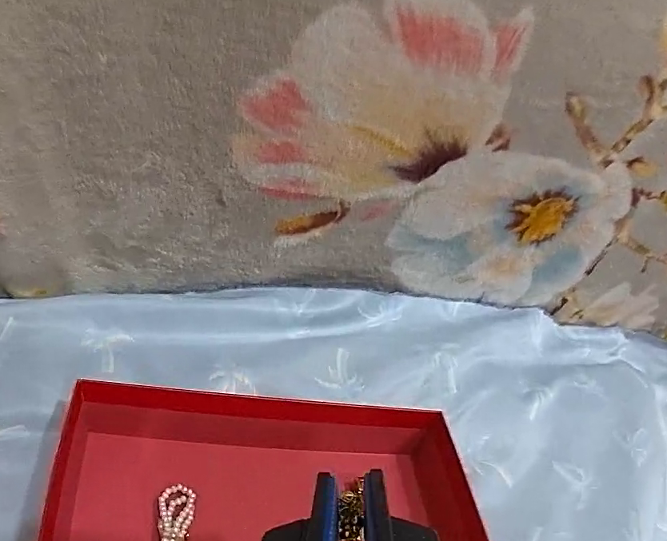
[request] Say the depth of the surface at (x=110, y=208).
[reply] I'd estimate 33.2 centimetres.
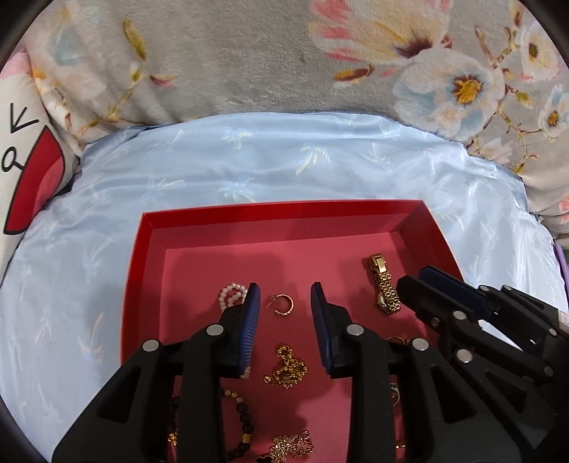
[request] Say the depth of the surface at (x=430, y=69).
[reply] I'd estimate 19.1 centimetres.
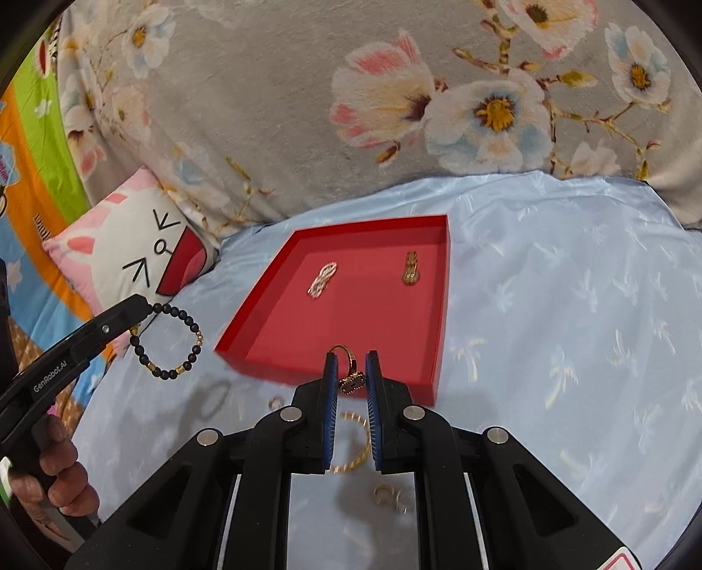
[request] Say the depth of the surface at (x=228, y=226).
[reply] I'd estimate 61.6 centimetres.
